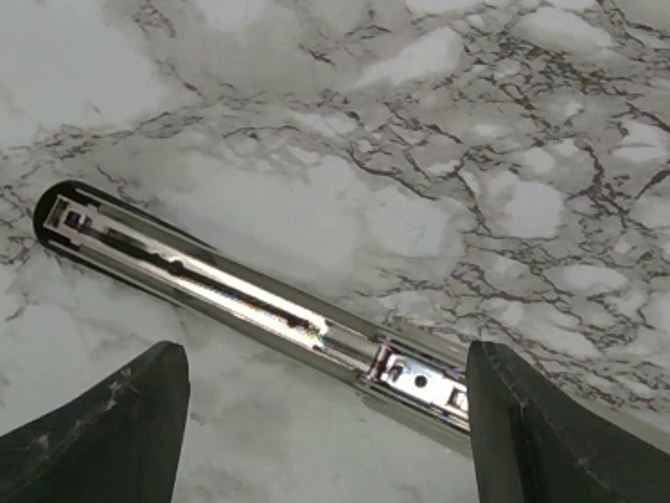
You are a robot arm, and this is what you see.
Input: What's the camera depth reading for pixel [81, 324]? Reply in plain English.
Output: The camera is 12.3 inches from pixel [81, 324].
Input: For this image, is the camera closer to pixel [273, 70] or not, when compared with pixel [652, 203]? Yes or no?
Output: No.
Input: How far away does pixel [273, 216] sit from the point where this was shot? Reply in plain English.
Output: Close to 11.7 inches.
